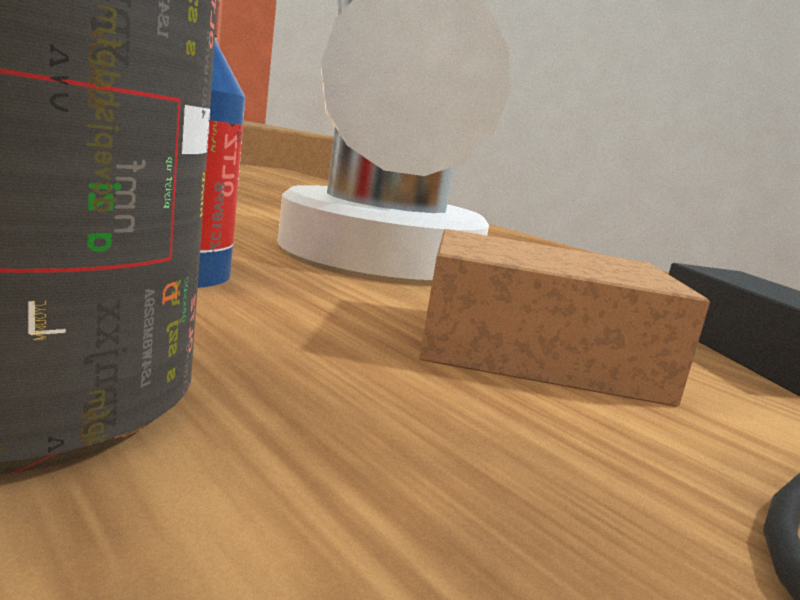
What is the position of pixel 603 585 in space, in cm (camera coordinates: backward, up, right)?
(-10.9, -5.1, 3.7)

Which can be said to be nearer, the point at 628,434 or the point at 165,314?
the point at 165,314

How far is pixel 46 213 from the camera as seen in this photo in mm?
100

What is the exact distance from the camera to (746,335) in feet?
0.856

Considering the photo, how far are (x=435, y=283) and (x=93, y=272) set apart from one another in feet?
0.372

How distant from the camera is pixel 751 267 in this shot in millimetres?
2406

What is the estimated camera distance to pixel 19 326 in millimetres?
102

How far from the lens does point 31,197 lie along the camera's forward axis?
9.8cm

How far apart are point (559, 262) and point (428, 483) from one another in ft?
0.368

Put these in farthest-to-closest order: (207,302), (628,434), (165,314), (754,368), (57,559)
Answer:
1. (754,368)
2. (207,302)
3. (628,434)
4. (165,314)
5. (57,559)

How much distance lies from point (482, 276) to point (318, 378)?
62 millimetres

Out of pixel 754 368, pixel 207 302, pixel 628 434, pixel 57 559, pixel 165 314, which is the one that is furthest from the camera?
pixel 754 368

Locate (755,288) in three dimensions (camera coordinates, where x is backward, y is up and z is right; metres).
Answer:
(-0.271, 0.005, 0.159)

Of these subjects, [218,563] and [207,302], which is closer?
[218,563]

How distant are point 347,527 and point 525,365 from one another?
0.105 metres

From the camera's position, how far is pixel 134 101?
10.6 centimetres

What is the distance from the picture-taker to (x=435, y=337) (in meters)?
0.204

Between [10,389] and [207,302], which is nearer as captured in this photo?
[10,389]

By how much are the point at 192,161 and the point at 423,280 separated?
197 millimetres

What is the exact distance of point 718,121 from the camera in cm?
235.7

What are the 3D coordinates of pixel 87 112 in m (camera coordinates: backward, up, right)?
(-0.100, 0.031, -0.051)

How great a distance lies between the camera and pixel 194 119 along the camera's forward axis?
0.401 feet
